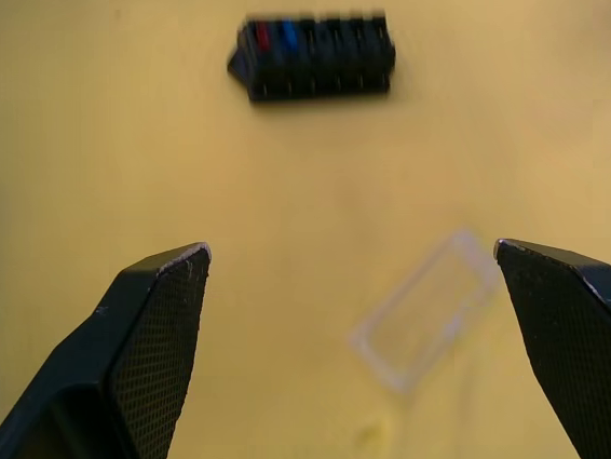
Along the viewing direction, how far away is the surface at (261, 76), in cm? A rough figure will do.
24 cm.
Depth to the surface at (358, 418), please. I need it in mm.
207 mm.
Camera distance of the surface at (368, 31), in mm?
251 mm.
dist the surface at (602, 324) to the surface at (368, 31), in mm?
229 mm.
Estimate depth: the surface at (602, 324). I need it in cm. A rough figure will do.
7 cm.
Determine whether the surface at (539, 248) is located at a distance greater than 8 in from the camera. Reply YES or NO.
NO.
